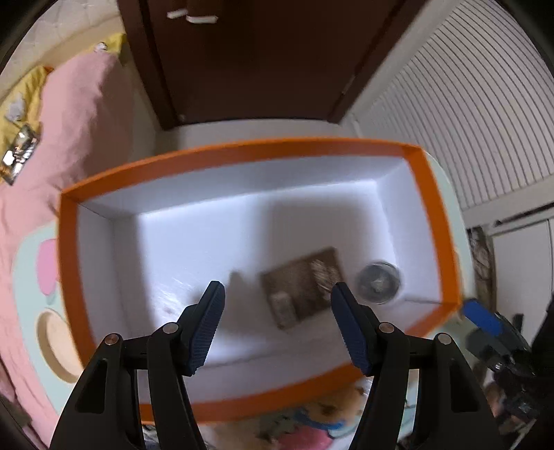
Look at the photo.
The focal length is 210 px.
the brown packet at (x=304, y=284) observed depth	16.0 cm
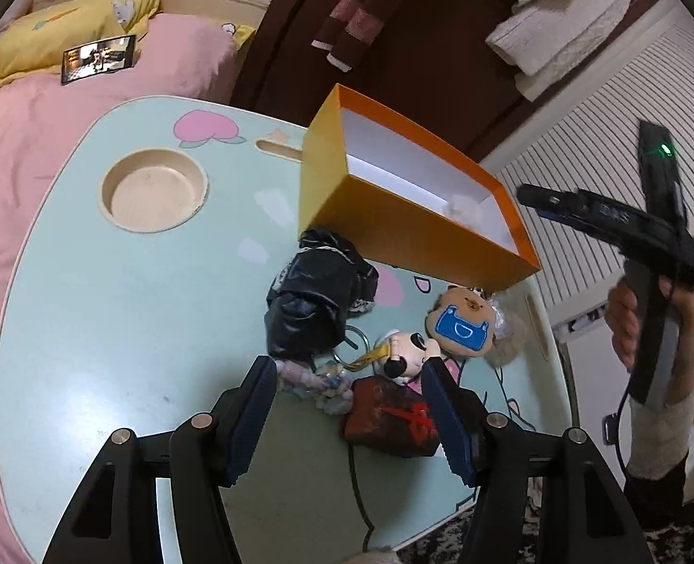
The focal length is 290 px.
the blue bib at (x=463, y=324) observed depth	21.2 cm
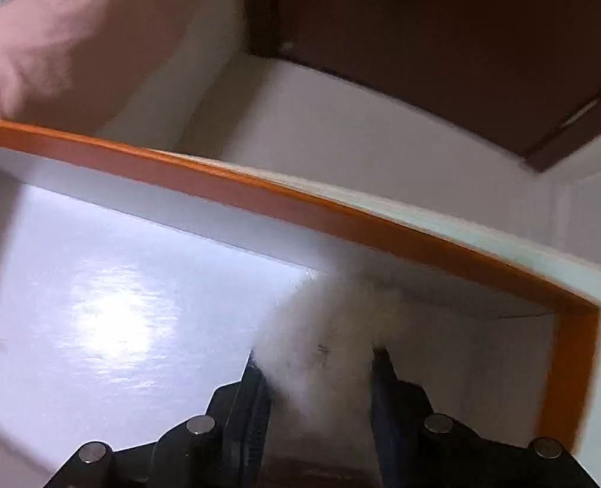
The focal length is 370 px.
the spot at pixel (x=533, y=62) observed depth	51.7 cm
